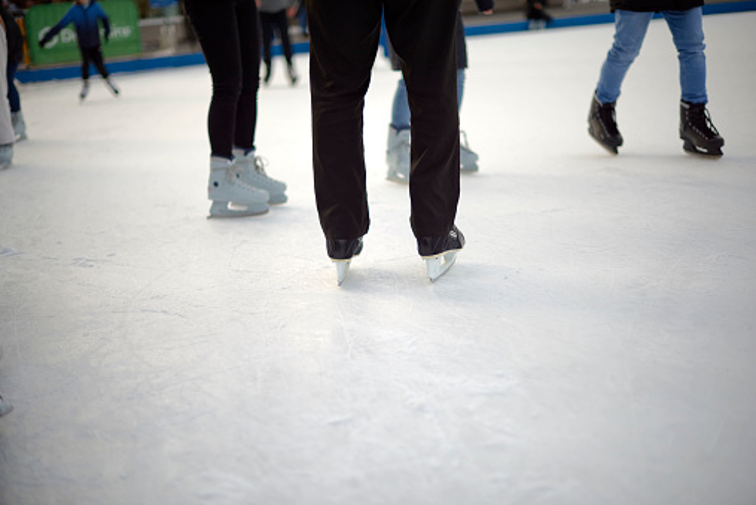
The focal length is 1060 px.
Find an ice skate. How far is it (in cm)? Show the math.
Location: (232, 192)
Edge pixels: (210, 172), (256, 215)
Size in pixels = sqrt((256 - 210)^2 + (215 - 172)^2) = 63 px
Actual size: about 27.6 cm
Distance from the camera = focal length * actual size / size in pixels = 1060 * 27.6 / 63 = 464.4 cm
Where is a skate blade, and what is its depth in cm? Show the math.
Location: (235, 210)
Edge pixels: (210, 210), (267, 210)
Size in pixels = 267 - 210 = 57 px
Actual size: about 24.9 cm
Distance from the camera = focal length * actual size / size in pixels = 1060 * 24.9 / 57 = 463.1 cm
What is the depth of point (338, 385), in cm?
320.9
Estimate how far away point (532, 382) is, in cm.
315.7
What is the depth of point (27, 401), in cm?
324.1
